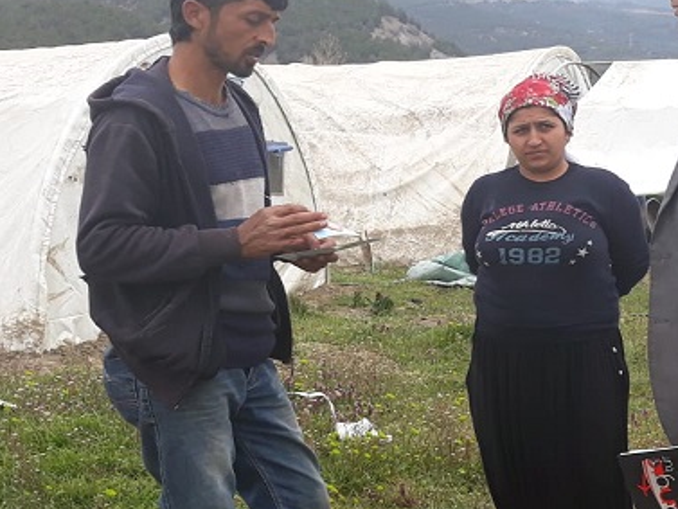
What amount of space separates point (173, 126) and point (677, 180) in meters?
1.28

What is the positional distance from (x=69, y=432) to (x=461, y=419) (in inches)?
88.3

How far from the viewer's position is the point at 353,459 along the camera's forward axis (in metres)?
5.78

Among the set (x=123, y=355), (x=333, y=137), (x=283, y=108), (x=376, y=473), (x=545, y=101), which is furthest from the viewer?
(x=333, y=137)

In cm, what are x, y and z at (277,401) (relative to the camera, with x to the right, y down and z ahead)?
(-18, 44, 336)

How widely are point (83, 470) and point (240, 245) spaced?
10.9ft

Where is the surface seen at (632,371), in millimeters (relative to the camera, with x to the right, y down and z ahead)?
(2196, 871, 8317)

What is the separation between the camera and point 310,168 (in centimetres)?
1447

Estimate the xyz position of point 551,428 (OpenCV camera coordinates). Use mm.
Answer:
(800, 657, 4201)

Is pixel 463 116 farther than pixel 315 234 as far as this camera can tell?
Yes

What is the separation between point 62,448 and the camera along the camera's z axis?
612 centimetres

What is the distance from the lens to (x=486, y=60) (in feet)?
61.4

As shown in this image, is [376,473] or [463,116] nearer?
[376,473]

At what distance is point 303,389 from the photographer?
7380mm

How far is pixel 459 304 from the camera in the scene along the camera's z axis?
1179 cm

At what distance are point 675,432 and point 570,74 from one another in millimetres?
18715

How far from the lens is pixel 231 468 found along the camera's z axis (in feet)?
10.3

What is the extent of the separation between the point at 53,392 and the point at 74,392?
163 mm

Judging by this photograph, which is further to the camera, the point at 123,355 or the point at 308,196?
the point at 308,196

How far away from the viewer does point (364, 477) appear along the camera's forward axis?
5.65 meters

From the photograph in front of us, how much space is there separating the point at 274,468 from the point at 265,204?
2.55 ft

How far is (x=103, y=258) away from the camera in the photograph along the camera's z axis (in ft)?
9.51

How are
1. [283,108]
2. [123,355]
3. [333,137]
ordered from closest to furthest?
[123,355]
[283,108]
[333,137]
